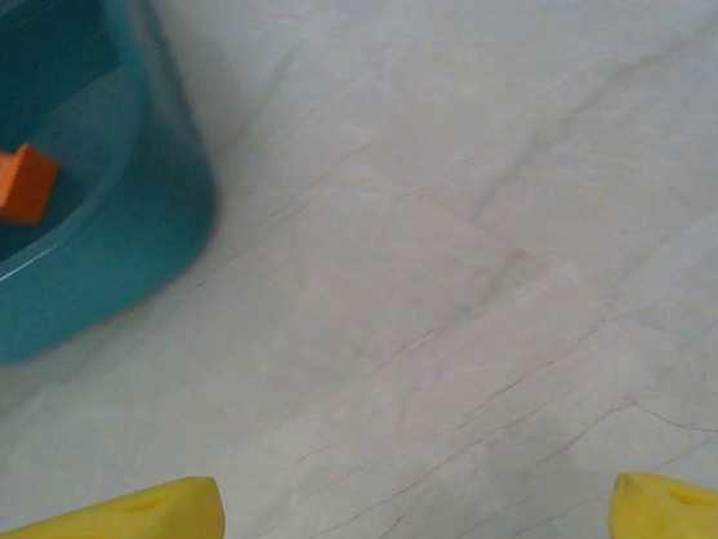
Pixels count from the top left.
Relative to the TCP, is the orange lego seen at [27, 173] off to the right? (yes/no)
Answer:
no
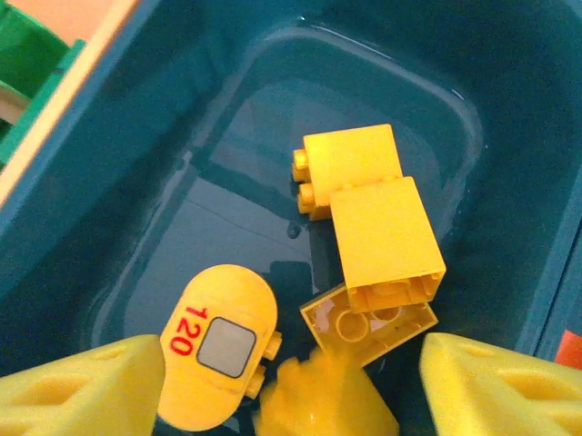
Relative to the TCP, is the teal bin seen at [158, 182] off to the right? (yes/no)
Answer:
no
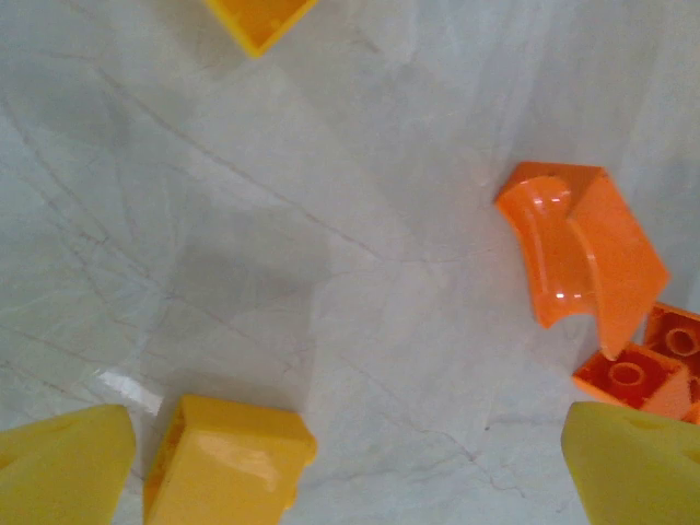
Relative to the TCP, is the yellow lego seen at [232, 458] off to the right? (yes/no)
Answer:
no
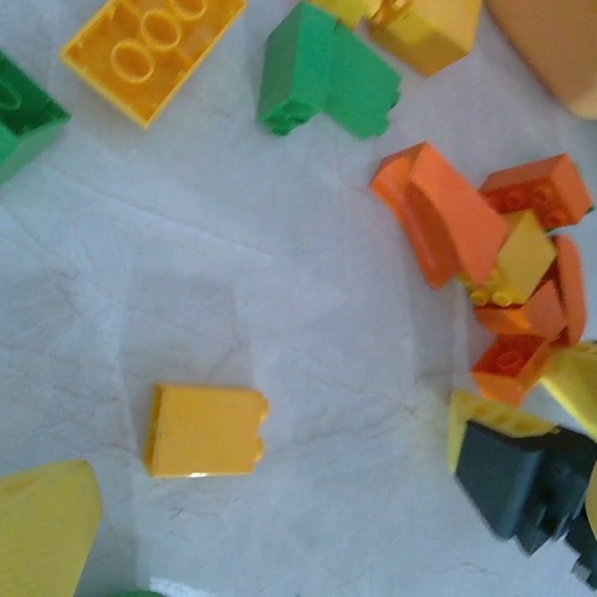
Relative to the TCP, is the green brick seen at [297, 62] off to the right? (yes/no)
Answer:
no
